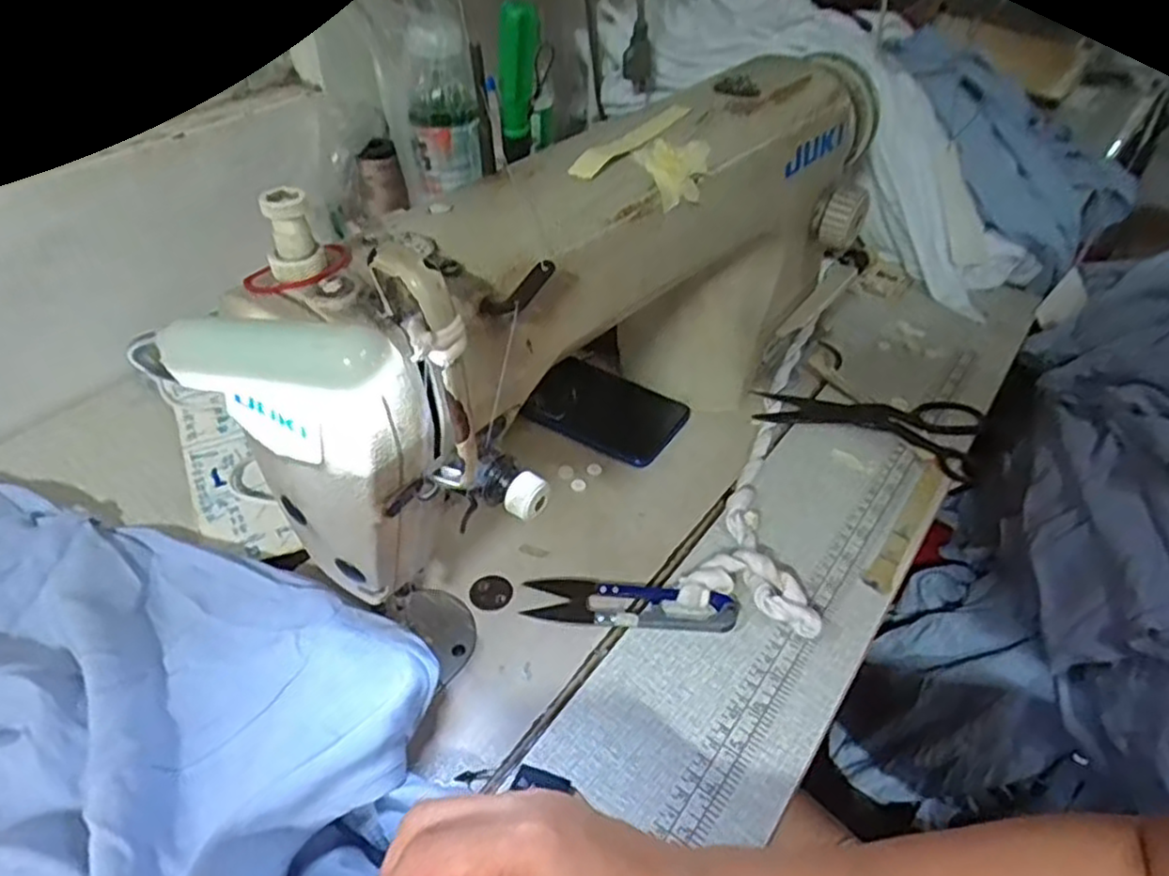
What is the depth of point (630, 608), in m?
0.411
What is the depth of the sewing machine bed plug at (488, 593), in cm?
42.6
